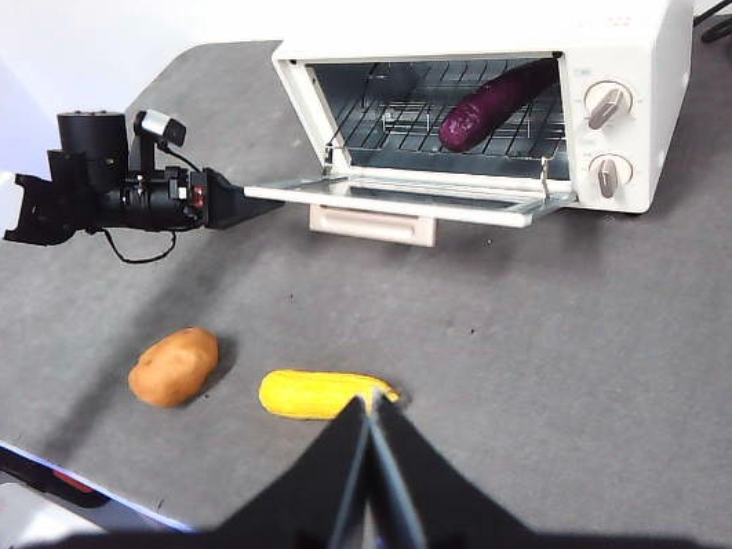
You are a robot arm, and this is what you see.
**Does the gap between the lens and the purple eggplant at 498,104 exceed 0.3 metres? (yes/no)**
yes

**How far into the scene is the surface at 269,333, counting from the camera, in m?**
around 0.662 metres

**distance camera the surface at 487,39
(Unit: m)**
around 0.522 metres

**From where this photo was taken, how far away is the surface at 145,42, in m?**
around 1.240 metres

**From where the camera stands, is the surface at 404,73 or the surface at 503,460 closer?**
the surface at 503,460

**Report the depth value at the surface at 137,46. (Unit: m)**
around 1.256 metres

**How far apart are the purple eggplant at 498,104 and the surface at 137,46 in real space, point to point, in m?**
around 0.935 metres

